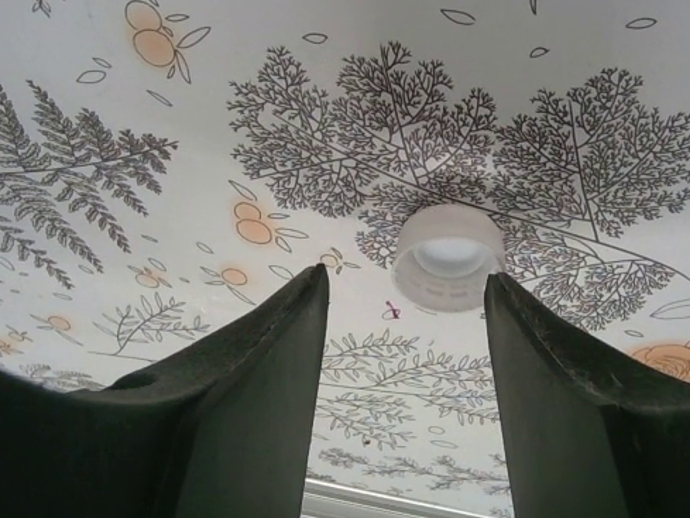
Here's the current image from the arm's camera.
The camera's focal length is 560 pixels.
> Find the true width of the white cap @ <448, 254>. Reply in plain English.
To fit around the white cap @ <448, 254>, the fingers should spread 3.1 centimetres.
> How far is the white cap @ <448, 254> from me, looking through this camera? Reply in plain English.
The white cap @ <448, 254> has a depth from the camera of 15.6 centimetres.
